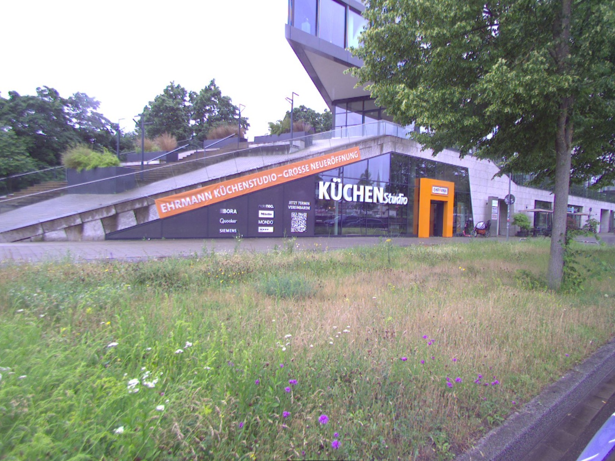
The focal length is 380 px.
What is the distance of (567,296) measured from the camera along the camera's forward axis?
6.60 m

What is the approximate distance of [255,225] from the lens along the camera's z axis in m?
18.8

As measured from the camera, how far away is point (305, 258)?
28.6ft

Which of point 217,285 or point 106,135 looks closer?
point 217,285

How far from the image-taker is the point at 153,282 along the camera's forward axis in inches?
236

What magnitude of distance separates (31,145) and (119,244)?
28151 mm

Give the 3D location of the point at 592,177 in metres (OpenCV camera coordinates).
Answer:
(12.63, -2.26, 16.51)

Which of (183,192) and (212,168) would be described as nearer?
(183,192)

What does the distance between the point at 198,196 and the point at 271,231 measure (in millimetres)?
4087

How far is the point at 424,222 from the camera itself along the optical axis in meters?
26.2

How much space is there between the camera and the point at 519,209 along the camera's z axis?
1463 inches

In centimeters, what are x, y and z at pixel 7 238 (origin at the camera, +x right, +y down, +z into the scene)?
(-1020, 27, 1330)

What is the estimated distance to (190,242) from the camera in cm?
1535

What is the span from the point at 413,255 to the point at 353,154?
12.3 meters

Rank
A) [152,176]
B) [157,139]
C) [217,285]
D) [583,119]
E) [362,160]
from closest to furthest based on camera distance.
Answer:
[217,285], [583,119], [152,176], [362,160], [157,139]

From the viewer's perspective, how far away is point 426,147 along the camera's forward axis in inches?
395

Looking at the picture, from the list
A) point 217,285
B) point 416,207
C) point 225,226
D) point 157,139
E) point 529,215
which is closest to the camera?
point 217,285

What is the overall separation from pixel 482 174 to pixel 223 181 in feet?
77.9

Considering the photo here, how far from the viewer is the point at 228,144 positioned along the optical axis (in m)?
28.9

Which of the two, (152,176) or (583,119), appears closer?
(583,119)

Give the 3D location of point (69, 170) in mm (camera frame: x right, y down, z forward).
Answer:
(-11804, -2870, 19256)

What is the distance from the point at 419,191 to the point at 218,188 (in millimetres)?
14873

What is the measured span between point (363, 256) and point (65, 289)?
303 inches
